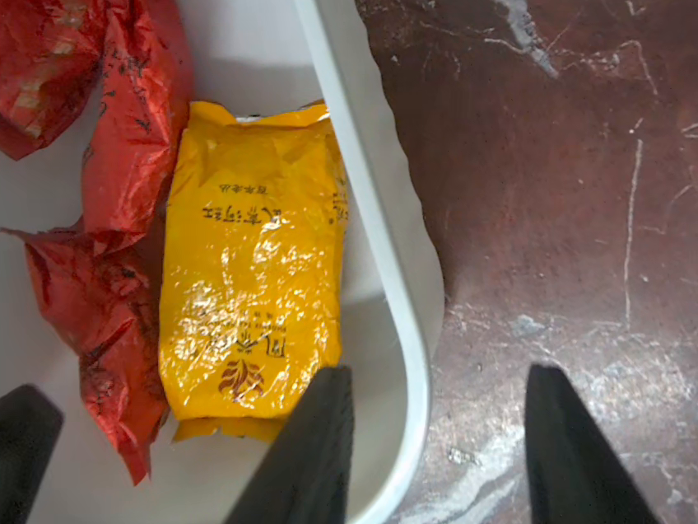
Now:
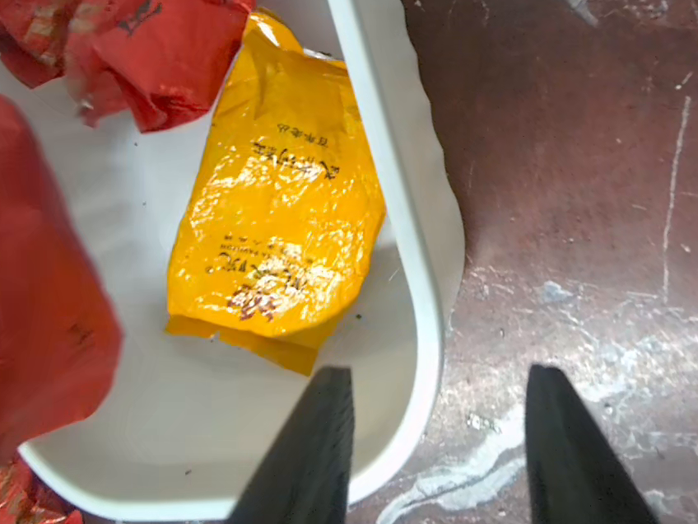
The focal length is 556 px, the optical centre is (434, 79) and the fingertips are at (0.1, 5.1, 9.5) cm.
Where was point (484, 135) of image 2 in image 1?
[458, 181]
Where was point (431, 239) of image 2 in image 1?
[414, 281]
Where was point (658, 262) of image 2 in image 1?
[620, 292]
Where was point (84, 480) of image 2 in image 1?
out of view
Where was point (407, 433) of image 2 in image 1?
[397, 465]
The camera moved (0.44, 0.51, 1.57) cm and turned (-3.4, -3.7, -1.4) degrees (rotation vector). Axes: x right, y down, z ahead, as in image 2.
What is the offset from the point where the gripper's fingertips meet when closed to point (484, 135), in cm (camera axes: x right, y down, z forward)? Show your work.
In image 1: (458, 181)
Lens distortion: small, but non-square pixels can throw off triangulation
Depth ≈ 18.9 cm
Right of the camera = (x - centre x) · depth / focal length = (484 - 434) · 18.9 / 556 = 1.7 cm
Down from the camera = (y - centre y) · depth / focal length = (135 - 79) · 18.9 / 556 = 1.9 cm
From the fingertips = (right, down, depth) - fingertips = (1.7, 1.9, 18.9) - (0.1, 5.1, 9.5) = (1.6, -3.2, 9.4) cm
Would the fingertips close on that exact spot? no
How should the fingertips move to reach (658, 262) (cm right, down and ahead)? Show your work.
In image 1: (620, 292)
Lens distortion: small
Without the rotation = (620, 292) rotated by (3.4, 3.7, 1.4) degrees = (651, 264)
Disparity in x = 651 - 658 = -7 px, too small to triangulate
Depth ≈ 17.4 cm
Right of the camera ≈ 7.0 cm
Down from the camera ≈ 5.4 cm
From the fingertips = (right, down, depth) - fingertips = (7.0, 5.4, 17.4) - (0.1, 5.1, 9.5) = (6.9, 0.3, 7.9) cm
Would the fingertips close on that exact spot? no
